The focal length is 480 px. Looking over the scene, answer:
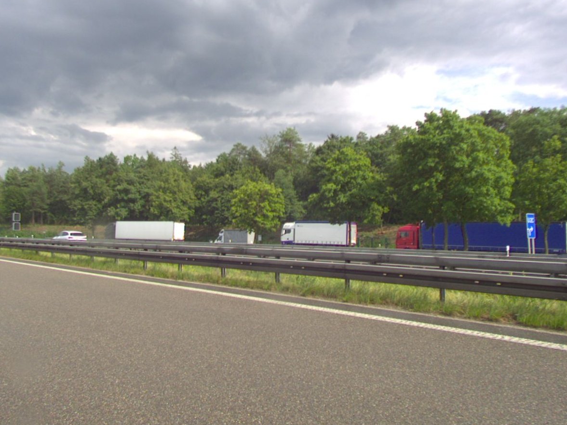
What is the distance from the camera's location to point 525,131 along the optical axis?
59.4 meters

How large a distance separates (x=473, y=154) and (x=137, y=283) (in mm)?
31101

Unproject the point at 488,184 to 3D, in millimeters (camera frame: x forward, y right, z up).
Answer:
(36397, 14547, 1939)

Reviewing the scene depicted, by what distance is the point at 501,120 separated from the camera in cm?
8396

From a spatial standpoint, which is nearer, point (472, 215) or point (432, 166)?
point (432, 166)

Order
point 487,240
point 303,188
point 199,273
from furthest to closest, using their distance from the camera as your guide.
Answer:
point 303,188
point 487,240
point 199,273

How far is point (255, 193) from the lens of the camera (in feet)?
178

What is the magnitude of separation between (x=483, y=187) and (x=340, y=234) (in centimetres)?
2713

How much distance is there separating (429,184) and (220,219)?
4665cm

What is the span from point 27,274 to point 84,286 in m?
5.24

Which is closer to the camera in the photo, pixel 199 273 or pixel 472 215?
pixel 199 273

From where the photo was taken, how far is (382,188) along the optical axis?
42.4m

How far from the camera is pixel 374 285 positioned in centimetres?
1031

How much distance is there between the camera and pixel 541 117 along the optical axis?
58.5 m

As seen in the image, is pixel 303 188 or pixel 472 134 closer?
pixel 472 134

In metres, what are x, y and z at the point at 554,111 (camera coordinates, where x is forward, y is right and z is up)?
(60.37, 31.41, 11.54)

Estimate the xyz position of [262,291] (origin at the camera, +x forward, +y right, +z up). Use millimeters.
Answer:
(10768, -482, -1725)

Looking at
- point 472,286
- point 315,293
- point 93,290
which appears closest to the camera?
point 472,286

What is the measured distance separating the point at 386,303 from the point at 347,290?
37.9 inches

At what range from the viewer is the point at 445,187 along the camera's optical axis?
1571 inches

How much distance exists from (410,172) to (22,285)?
1231 inches

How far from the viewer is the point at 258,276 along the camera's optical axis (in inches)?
545

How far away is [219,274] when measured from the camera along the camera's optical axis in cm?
1361
